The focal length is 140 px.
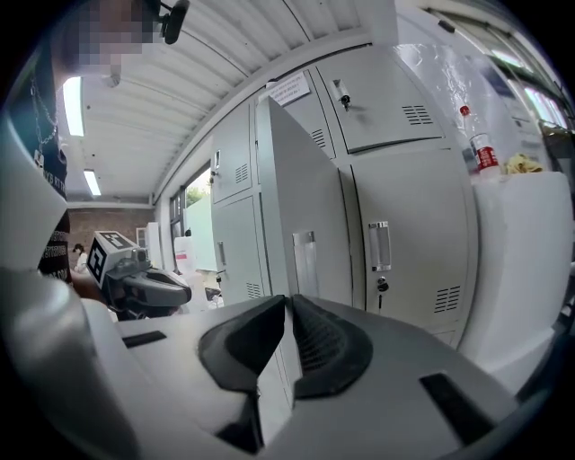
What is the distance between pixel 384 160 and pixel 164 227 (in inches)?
178.85

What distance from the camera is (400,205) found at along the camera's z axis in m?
0.243

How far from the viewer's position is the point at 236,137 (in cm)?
50.9

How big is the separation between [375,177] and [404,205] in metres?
0.088

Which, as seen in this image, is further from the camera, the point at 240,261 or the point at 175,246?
the point at 175,246

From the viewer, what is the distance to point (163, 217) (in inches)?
117.09

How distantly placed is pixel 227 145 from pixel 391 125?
0.631 meters

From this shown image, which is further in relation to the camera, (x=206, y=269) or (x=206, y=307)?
(x=206, y=269)

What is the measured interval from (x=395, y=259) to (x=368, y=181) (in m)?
0.185

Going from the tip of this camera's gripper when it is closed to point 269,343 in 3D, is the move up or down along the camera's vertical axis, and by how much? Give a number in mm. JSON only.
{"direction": "down", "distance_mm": 31}

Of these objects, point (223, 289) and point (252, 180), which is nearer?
point (252, 180)

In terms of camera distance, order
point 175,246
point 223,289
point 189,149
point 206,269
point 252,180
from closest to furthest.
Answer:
point 252,180
point 223,289
point 175,246
point 189,149
point 206,269

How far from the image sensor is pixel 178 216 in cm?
283.4

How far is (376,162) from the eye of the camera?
26.2 centimetres

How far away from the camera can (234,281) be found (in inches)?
20.80

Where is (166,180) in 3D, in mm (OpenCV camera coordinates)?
(-2799, -1130, 2386)

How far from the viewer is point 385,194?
257 millimetres

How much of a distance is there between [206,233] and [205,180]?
38.18 inches

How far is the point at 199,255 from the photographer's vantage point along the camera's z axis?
230.5 cm

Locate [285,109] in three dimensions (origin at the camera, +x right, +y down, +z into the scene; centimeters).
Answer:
(-1.3, -42.4, 38.6)

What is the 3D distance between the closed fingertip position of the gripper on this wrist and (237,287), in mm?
503

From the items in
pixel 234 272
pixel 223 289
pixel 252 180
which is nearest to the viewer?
pixel 252 180

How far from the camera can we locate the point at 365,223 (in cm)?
28.2

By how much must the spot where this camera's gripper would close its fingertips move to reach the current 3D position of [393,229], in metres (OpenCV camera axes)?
(0.235, -0.053, 0.145)

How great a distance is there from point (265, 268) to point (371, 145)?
0.463 meters

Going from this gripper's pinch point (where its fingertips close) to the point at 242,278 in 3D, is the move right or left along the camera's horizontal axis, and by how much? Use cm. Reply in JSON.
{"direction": "left", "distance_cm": 17.8}

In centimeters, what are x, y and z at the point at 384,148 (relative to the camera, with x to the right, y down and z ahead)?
(22.3, -19.0, 25.2)
